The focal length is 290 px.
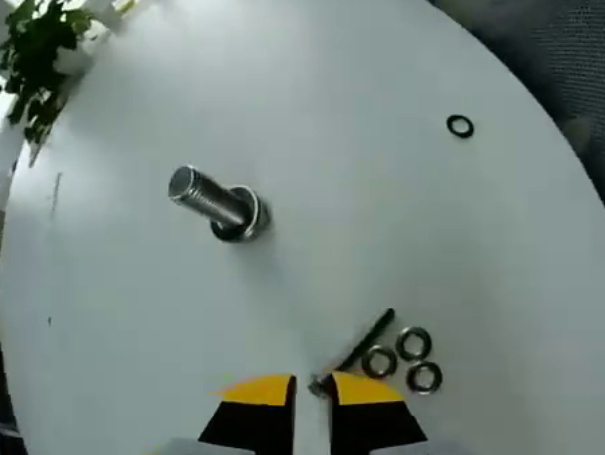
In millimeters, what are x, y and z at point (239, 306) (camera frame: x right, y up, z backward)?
(-40, -50, -174)

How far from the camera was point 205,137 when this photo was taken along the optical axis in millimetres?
228

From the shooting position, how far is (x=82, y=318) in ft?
0.773

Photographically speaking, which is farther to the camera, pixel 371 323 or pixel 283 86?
pixel 283 86

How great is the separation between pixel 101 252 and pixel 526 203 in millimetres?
364

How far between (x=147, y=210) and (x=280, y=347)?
6.71 inches

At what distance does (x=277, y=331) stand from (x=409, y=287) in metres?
0.081

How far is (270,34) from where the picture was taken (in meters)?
0.247

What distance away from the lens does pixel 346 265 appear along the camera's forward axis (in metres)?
0.159

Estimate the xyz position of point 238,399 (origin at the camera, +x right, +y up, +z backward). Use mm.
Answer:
(-21, -55, -78)

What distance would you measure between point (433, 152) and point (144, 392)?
28.4 cm

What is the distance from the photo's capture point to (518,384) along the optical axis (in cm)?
10.6

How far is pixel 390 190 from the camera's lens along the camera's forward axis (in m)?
0.162

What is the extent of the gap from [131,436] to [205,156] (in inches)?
10.65

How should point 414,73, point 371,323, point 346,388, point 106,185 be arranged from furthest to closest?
point 106,185
point 414,73
point 371,323
point 346,388

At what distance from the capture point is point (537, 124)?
5.42 inches

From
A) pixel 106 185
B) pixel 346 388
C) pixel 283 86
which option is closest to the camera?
pixel 346 388

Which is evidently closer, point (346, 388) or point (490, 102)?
point (346, 388)

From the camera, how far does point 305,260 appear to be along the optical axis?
167 millimetres

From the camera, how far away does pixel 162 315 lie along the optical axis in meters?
0.194

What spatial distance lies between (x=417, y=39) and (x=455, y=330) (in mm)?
222

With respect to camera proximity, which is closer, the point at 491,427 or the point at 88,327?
the point at 491,427

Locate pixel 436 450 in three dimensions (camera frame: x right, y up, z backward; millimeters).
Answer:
(34, -56, -50)
